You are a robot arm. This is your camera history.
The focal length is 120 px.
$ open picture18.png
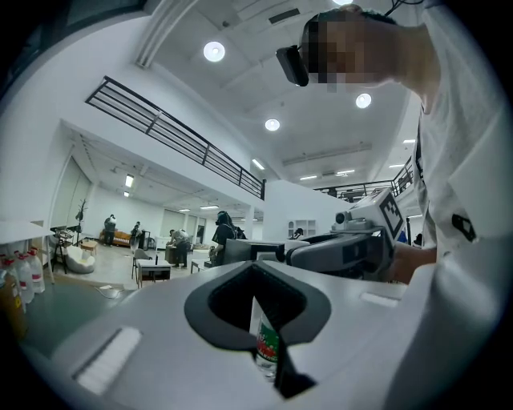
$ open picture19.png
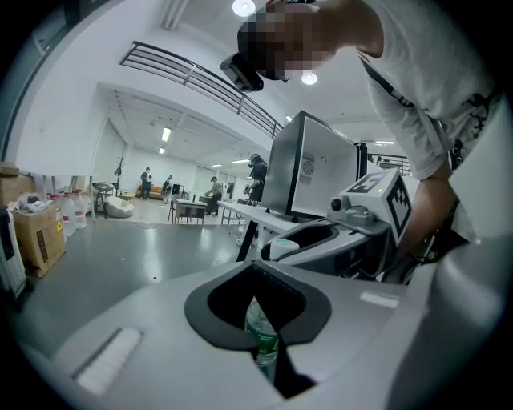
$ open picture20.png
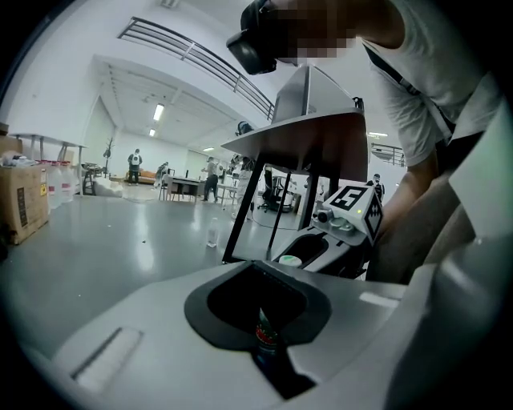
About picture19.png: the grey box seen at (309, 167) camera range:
0.68 m
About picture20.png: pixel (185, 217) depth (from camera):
1.50 m
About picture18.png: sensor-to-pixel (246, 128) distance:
4.63 m
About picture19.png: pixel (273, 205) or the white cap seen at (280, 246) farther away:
pixel (273, 205)
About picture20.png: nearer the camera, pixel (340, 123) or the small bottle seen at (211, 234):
pixel (340, 123)
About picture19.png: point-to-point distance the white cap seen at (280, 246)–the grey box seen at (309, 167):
0.69 m
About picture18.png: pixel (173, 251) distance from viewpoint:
3.94 m
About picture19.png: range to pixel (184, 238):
1.74 m
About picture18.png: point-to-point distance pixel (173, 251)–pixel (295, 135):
7.10 m
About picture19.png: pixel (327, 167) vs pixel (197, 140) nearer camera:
pixel (327, 167)
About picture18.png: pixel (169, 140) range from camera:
2.28 m
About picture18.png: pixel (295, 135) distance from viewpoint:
4.96 m
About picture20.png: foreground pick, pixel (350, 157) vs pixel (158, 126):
pixel (350, 157)
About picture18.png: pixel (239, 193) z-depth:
3.97 m
